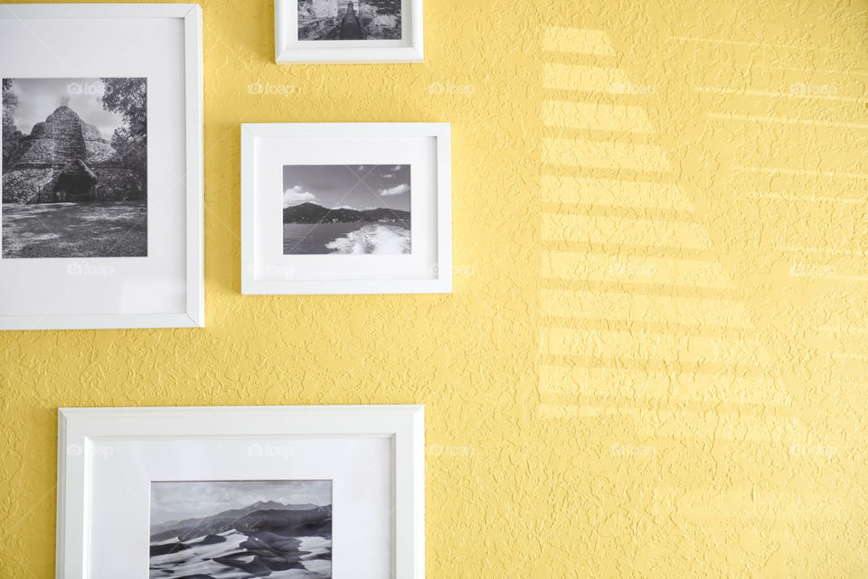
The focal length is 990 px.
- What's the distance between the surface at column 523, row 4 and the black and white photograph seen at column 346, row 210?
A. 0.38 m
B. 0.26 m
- A
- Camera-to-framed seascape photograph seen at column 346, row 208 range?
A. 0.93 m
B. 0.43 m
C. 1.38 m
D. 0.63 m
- C
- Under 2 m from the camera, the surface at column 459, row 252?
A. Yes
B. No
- A
